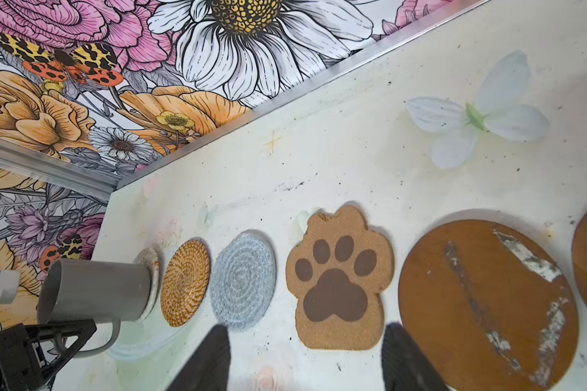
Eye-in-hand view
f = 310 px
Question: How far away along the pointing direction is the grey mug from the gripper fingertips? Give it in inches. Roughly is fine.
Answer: Still 10 in.

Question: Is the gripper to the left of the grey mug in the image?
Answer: no

